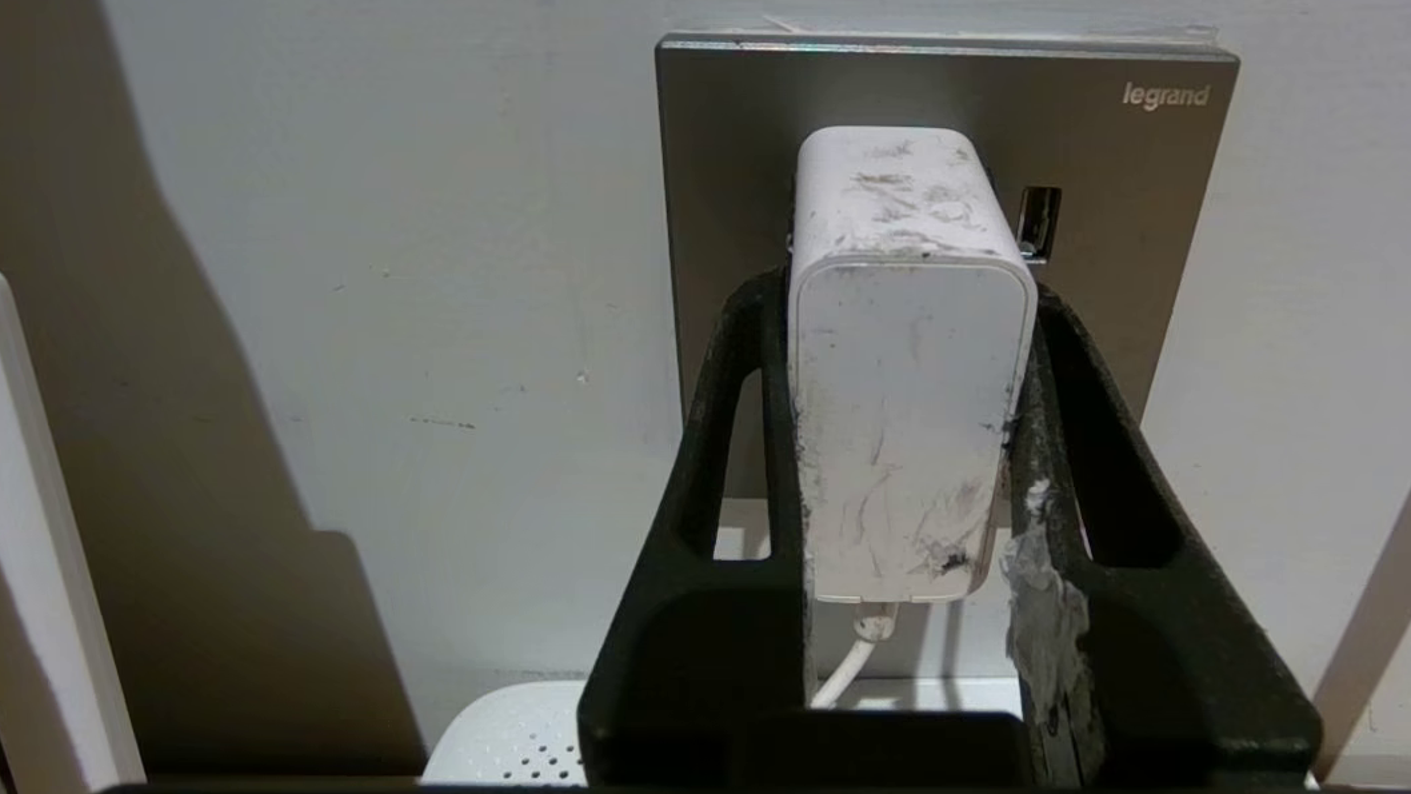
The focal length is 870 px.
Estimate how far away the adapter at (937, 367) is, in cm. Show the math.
Actual size ≈ 3.0 cm
Opposite edges: (787, 361), (1024, 371)
Size in pixels = sqrt((1024 - 787)^2 + (371 - 361)^2) = 237 px
Depth = focal length * actual size / size in pixels = 870 * 3.0 / 237 = 11.0 cm
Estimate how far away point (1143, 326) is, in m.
0.16
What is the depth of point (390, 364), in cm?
17.3
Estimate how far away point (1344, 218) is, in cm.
16.1
